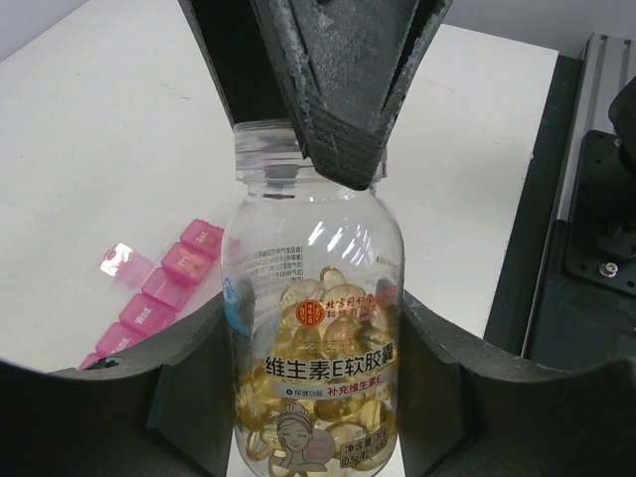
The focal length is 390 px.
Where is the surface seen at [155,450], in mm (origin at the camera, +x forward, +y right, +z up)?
(68, -29, -37)

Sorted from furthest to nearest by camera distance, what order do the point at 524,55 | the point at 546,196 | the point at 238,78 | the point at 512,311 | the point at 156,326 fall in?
the point at 524,55, the point at 546,196, the point at 512,311, the point at 156,326, the point at 238,78

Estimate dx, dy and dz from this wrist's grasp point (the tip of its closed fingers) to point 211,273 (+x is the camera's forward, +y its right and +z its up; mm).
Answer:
(211, -99, -10)

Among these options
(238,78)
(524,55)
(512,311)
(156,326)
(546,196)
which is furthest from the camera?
(524,55)

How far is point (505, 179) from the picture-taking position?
0.417 metres

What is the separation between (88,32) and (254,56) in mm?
620

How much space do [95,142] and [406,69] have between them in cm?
47.4

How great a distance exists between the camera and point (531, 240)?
1.249 feet

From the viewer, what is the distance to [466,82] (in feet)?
1.629

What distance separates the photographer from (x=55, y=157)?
0.442 metres

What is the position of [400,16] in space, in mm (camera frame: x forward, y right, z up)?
(79, 16, 46)

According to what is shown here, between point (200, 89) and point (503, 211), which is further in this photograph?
point (200, 89)

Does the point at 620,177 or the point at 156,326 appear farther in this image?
the point at 620,177

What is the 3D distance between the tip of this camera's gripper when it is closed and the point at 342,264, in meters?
0.060

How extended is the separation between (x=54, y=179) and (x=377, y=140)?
0.464m

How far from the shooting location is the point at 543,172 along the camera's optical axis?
1.398ft

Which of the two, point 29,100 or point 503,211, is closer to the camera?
point 503,211

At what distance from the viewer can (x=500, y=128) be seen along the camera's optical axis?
1.493ft

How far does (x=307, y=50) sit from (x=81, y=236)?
1.294ft

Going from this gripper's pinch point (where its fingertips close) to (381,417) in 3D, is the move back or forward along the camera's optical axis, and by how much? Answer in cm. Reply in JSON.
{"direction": "back", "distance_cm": 4.7}

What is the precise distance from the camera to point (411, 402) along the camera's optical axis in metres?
0.103

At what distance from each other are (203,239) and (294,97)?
301mm

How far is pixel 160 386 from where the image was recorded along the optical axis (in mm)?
67

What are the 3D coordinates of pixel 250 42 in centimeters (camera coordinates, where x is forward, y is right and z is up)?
(10.6, -1.9, 5.5)

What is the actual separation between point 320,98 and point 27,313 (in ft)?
1.271

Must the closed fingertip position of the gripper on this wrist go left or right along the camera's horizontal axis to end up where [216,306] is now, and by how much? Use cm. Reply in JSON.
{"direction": "left", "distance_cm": 2.9}

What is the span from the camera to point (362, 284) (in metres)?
0.093
